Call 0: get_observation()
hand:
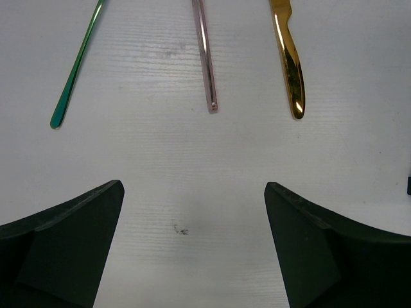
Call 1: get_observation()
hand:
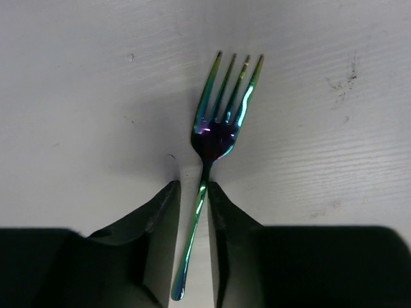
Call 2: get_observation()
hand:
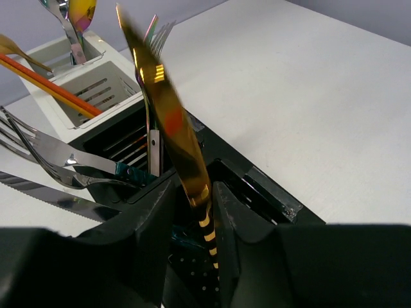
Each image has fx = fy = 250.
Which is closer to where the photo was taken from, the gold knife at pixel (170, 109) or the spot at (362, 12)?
Closer: the gold knife at pixel (170, 109)
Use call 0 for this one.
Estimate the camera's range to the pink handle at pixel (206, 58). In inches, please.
I'd say 9.8 inches.
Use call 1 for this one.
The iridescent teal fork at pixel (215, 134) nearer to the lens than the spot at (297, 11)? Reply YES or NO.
NO
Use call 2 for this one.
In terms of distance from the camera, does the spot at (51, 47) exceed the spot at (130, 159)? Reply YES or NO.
YES
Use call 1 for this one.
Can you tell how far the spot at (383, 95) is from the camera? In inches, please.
Its depth is about 4.6 inches.
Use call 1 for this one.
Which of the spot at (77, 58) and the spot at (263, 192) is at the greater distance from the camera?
I'd go with the spot at (263, 192).
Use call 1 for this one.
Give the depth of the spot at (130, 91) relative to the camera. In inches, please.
Depth: 4.6 inches.
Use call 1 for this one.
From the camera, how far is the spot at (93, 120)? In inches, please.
Somewhere near 5.0 inches.
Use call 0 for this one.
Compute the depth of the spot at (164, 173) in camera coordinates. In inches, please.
About 10.3 inches from the camera.
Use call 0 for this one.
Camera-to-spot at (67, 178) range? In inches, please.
The depth is 10.3 inches.
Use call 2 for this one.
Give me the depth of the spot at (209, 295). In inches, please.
Around 9.0 inches.
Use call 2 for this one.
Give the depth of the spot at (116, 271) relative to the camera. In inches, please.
Looks like 2.1 inches.
